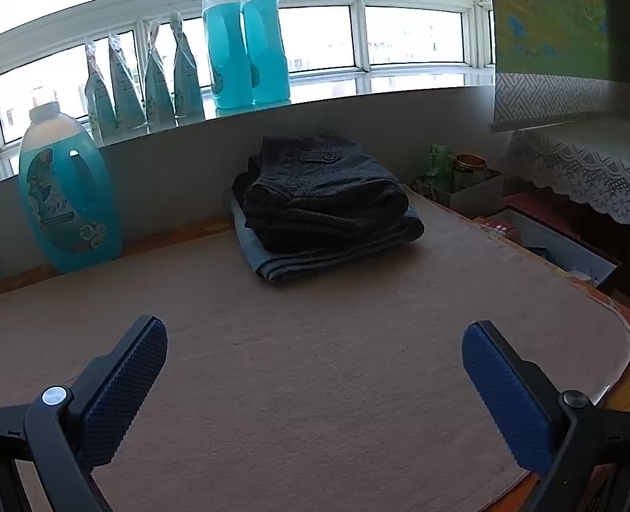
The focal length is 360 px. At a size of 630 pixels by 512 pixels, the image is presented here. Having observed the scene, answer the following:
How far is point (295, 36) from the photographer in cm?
126.1

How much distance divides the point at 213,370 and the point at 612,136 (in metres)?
1.17

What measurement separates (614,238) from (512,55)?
1.714 feet

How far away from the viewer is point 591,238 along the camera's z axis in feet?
2.35

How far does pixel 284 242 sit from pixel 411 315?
18.0 cm

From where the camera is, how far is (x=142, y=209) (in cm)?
58.7

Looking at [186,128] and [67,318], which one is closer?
[67,318]

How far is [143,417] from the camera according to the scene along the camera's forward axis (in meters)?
0.27

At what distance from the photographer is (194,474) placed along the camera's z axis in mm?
225

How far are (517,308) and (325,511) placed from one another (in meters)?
0.29

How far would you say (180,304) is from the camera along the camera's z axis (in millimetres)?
416

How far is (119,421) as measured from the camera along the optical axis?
7.5cm

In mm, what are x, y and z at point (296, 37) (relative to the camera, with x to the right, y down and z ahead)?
(-75, -886, 1265)

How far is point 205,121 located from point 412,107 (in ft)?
1.42

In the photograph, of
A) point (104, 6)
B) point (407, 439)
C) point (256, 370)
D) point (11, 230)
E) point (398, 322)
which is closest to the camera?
point (407, 439)

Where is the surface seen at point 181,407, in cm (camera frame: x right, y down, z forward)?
(-11.7, 13.7, 28.4)

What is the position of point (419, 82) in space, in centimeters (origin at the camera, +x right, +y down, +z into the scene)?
(27.5, -44.7, 82.6)

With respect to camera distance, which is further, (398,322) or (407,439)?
(398,322)

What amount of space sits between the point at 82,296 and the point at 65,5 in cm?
117.5

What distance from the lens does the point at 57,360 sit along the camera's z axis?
32.8 cm

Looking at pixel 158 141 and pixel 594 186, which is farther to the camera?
pixel 594 186

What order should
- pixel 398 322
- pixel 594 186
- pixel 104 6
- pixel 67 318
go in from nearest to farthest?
1. pixel 398 322
2. pixel 67 318
3. pixel 594 186
4. pixel 104 6

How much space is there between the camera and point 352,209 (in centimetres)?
45.5
